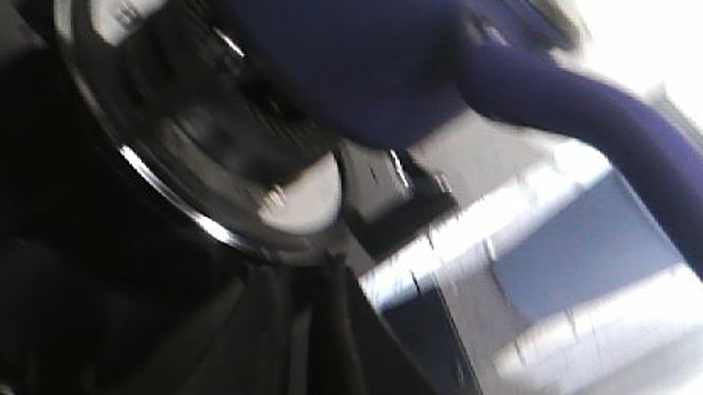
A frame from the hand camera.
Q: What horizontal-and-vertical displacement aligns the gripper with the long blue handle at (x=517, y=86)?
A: Right: 0.061 metres, then up: 0.002 metres.
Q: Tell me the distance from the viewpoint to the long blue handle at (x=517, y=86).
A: 0.213 metres.
